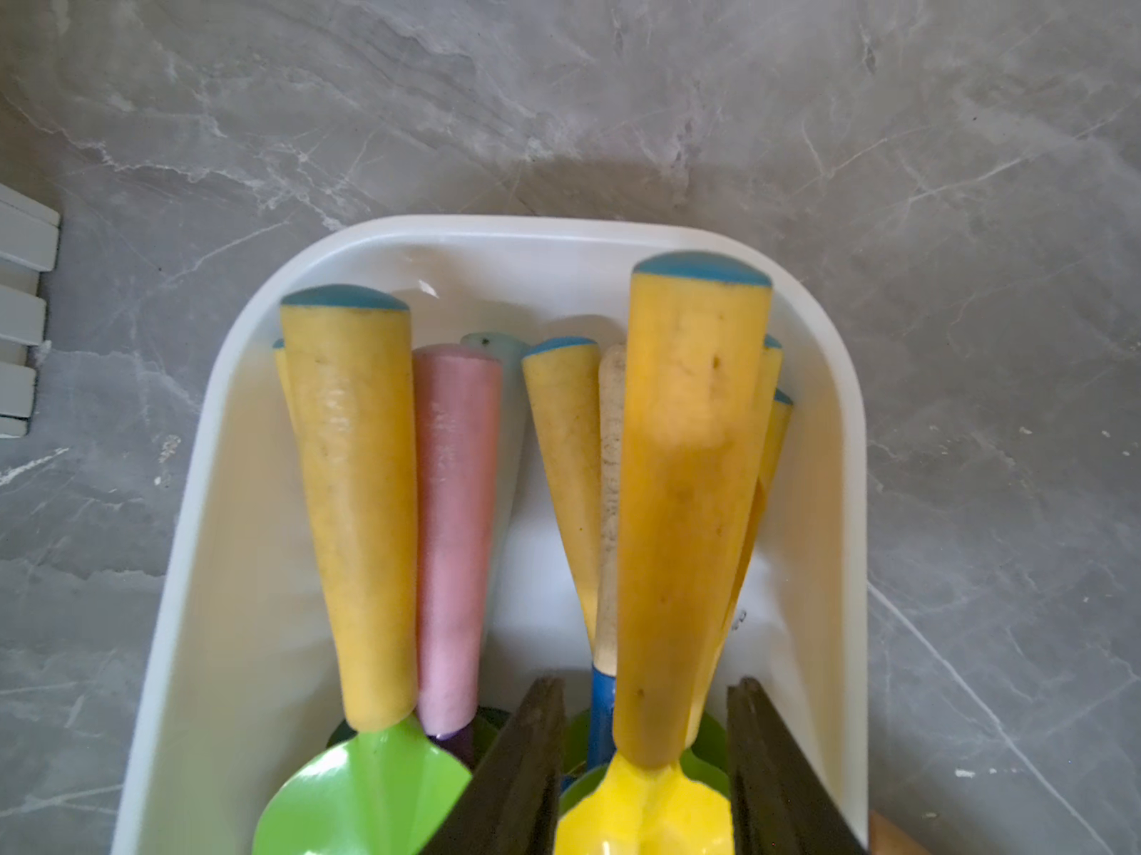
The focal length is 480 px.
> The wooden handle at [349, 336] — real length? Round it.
11 centimetres
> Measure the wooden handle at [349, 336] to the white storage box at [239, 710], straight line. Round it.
11 centimetres
